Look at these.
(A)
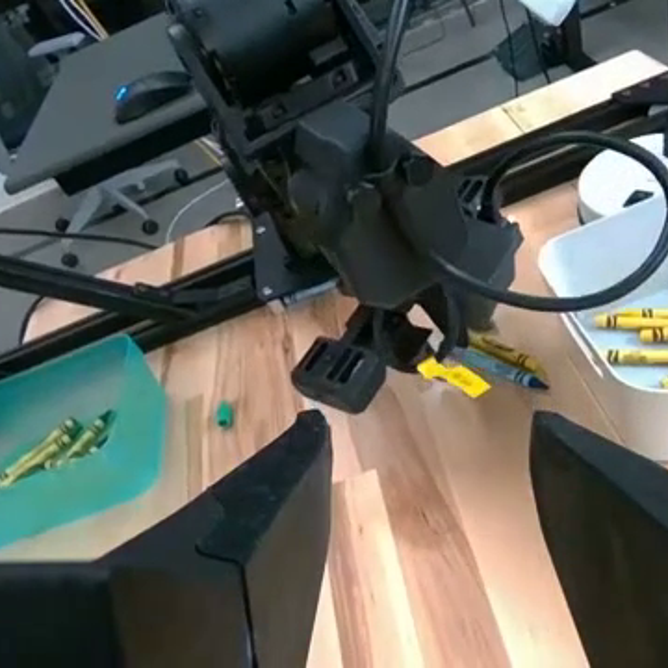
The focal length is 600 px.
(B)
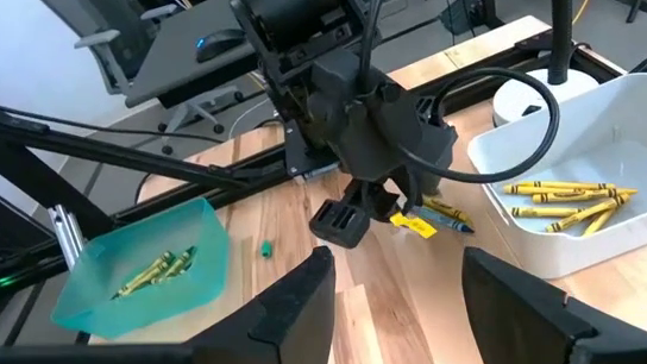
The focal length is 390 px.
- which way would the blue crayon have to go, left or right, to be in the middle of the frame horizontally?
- Left.
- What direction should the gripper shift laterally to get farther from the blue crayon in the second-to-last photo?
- Left.
